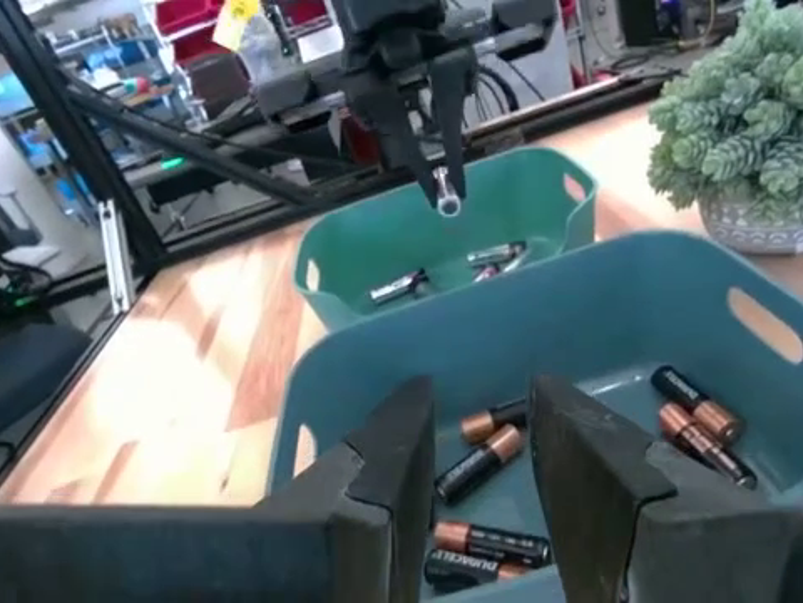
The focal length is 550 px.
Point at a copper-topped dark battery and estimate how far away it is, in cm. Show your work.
Position in the image: (670, 382)
Edge pixels: (656, 370), (739, 438)
Span in pixels = √((739 − 656)² + (438 − 370)²) = 107 px
True span ≈ 4.8 cm
Depth = focal length × true span / span in pixels = 550 × 4.8 / 107 = 24.7 cm
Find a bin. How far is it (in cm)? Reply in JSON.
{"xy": [621, 309], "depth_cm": 28.0}
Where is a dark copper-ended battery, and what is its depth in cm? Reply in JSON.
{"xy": [479, 541], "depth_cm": 22.7}
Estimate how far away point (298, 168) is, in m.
1.05
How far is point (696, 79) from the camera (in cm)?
31.6
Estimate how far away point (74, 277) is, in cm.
76.3
